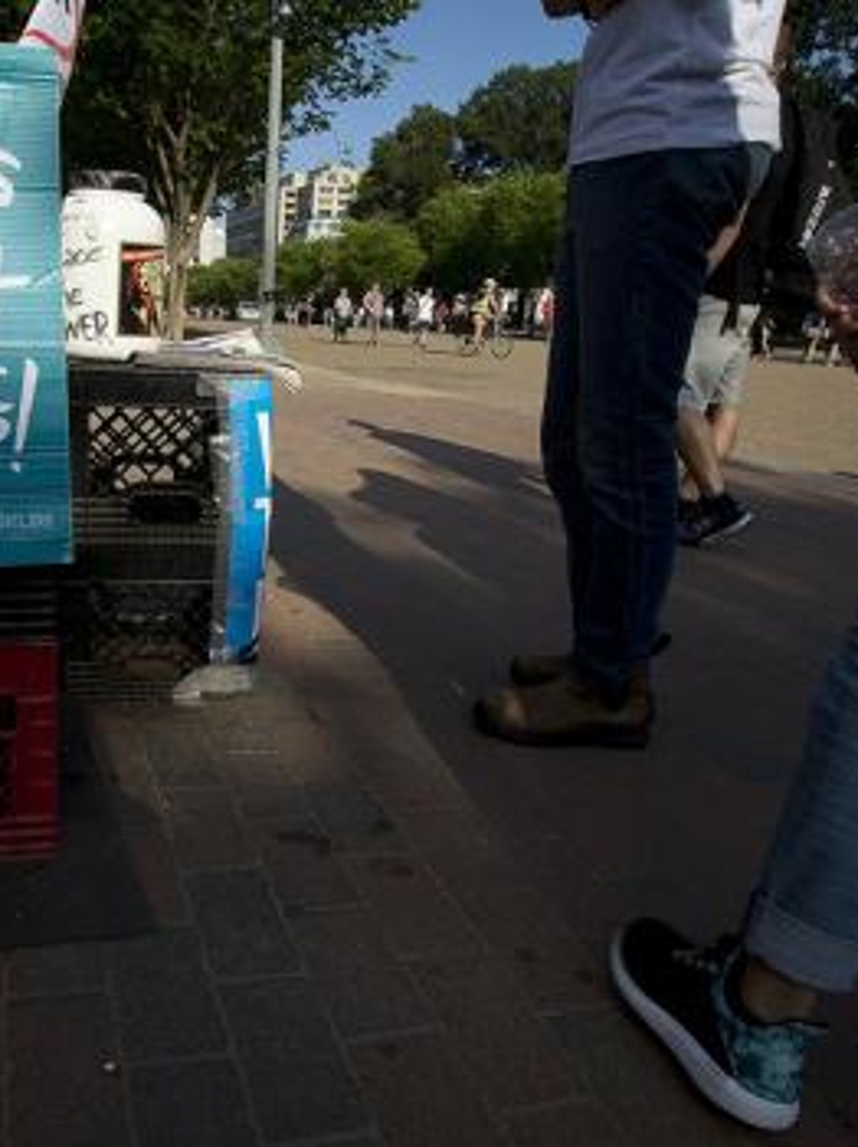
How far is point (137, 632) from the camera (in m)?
2.506
